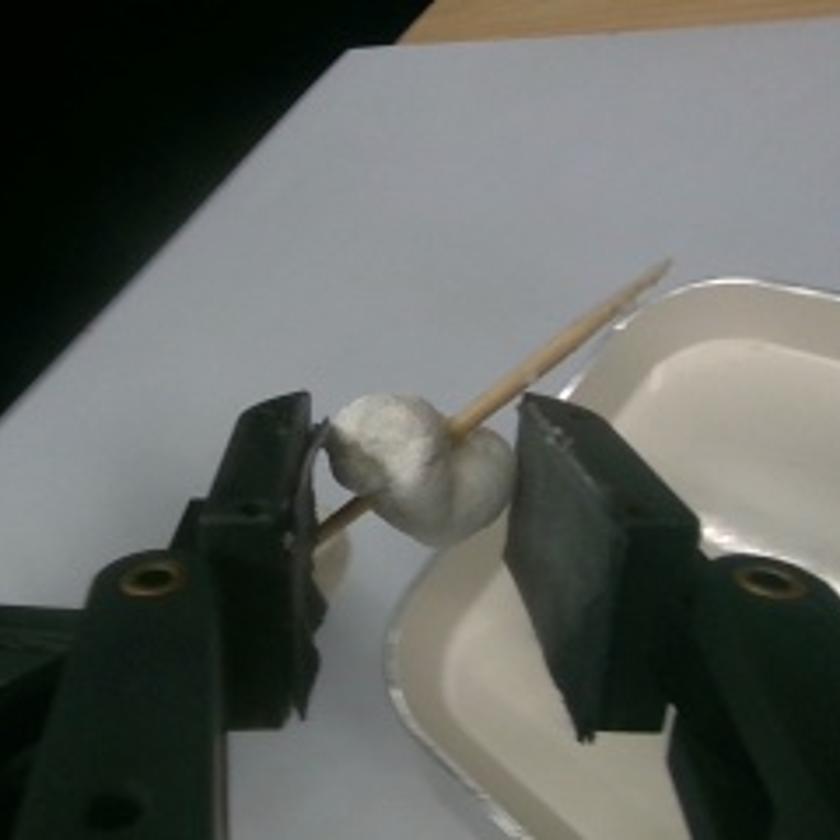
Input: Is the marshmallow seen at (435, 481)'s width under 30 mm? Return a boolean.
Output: true
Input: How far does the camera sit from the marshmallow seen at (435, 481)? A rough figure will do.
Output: 4 in
